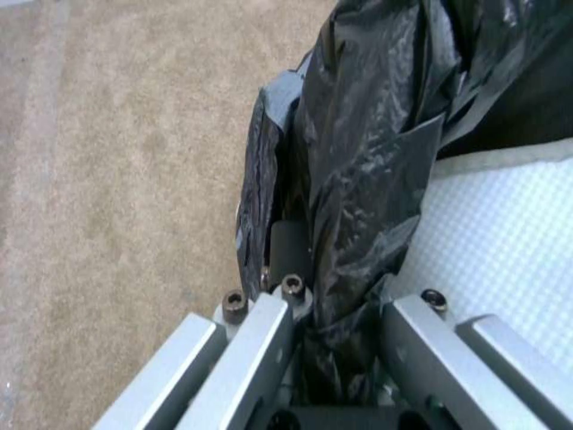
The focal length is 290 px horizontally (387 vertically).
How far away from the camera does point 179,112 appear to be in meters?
0.63

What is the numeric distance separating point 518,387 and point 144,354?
43.2 cm

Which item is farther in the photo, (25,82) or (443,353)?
(25,82)

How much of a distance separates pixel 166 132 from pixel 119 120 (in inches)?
4.30

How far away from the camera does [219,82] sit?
67.6cm

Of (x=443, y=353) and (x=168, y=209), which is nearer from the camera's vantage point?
(x=443, y=353)

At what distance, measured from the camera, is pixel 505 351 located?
71 mm

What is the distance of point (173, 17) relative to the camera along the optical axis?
0.81 m

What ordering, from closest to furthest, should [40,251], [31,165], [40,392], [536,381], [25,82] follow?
1. [536,381]
2. [40,392]
3. [40,251]
4. [31,165]
5. [25,82]

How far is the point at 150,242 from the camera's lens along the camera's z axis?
48.0cm

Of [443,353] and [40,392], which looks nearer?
[443,353]

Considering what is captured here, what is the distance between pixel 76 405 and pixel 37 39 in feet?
2.44

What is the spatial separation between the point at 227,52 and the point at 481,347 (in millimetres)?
763

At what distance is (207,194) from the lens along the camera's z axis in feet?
1.73

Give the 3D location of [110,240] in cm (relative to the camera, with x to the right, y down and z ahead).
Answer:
(-29.3, 3.2, 48.1)

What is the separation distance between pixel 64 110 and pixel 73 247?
28.8 cm

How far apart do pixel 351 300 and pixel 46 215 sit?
60.0 centimetres

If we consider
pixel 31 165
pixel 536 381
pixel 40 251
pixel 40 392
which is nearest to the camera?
pixel 536 381

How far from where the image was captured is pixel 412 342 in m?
0.08

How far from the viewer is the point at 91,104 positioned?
634mm

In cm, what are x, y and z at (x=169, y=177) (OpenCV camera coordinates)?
(-21.9, -5.3, 54.4)

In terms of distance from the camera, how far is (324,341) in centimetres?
9.0

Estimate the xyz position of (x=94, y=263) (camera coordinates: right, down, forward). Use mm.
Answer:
(-307, 58, 461)
